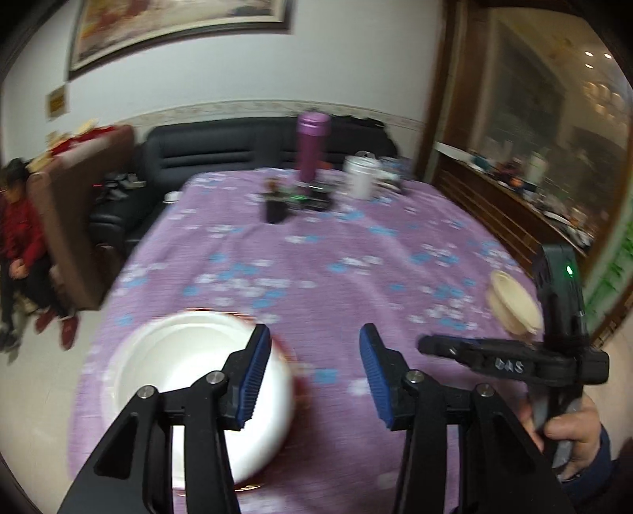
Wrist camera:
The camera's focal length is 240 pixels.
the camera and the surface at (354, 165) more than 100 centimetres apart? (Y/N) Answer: N
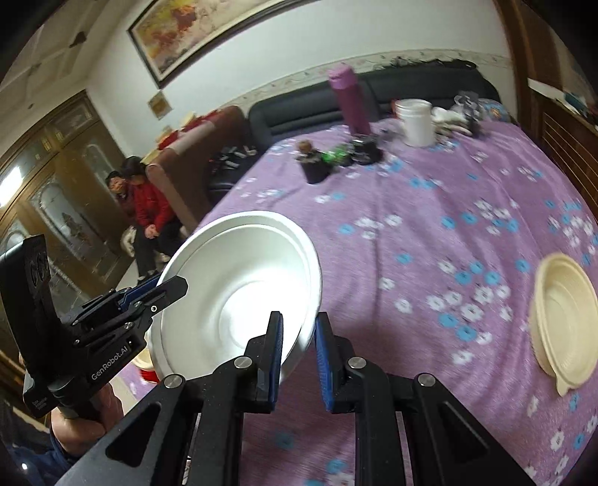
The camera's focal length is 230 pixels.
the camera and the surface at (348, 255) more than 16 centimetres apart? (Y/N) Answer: Y
